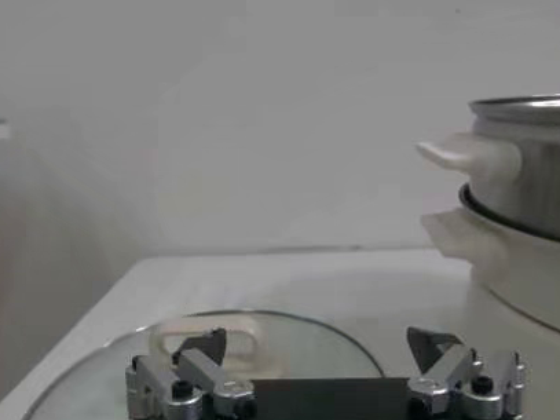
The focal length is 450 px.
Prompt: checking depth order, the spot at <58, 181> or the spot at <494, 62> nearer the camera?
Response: The spot at <494, 62>

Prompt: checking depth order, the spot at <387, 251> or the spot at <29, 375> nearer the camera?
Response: The spot at <29, 375>

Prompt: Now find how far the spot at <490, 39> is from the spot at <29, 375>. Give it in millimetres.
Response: 651 millimetres

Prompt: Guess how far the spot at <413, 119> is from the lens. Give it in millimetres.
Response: 621 millimetres

